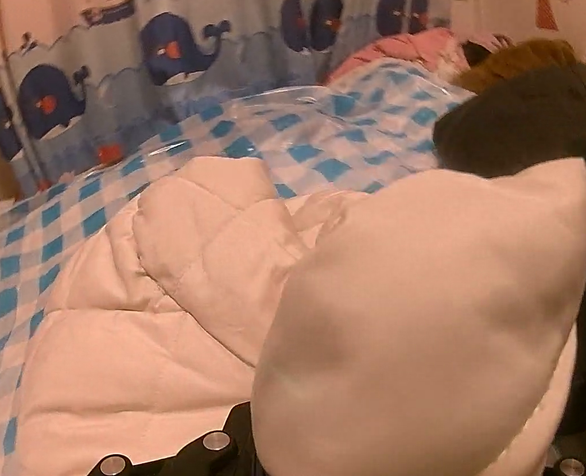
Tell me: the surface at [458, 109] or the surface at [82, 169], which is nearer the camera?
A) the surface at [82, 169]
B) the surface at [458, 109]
B
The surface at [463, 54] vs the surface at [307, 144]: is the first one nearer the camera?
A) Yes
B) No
B
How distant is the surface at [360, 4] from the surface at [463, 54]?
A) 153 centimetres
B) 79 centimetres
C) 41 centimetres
C
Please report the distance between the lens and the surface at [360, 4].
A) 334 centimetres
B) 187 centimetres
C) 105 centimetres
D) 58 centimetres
C
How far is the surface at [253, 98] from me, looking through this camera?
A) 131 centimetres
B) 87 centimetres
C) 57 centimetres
B
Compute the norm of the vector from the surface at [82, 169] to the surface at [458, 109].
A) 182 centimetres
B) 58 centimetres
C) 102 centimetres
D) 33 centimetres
C
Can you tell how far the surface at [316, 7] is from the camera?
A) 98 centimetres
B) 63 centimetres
A
